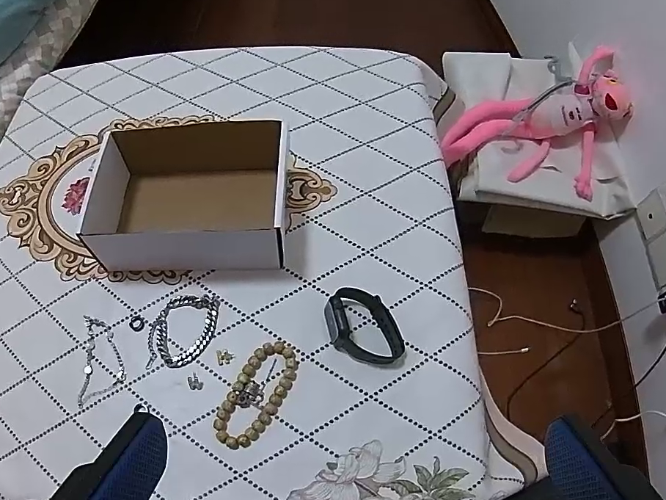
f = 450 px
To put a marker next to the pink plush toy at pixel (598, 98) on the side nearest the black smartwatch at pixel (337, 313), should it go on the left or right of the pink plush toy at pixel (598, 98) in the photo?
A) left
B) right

A

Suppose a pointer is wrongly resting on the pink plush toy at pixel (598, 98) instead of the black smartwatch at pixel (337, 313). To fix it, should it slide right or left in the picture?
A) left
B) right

A

